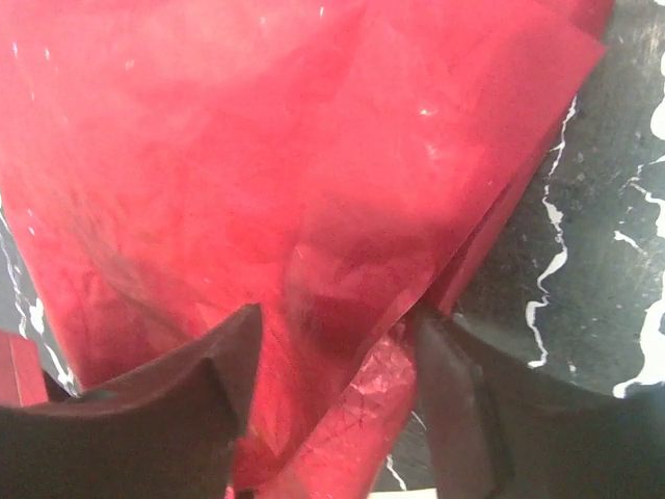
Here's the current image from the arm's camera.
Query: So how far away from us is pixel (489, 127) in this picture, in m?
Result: Approximately 0.130 m.
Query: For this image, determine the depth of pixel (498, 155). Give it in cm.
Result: Roughly 13.2 cm.
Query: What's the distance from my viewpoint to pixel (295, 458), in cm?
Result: Looks like 21.3 cm.
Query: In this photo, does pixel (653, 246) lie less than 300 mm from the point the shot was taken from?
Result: yes
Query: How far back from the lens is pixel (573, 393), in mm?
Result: 69 mm.
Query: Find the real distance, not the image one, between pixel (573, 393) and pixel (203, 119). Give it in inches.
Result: roughly 5.7 in
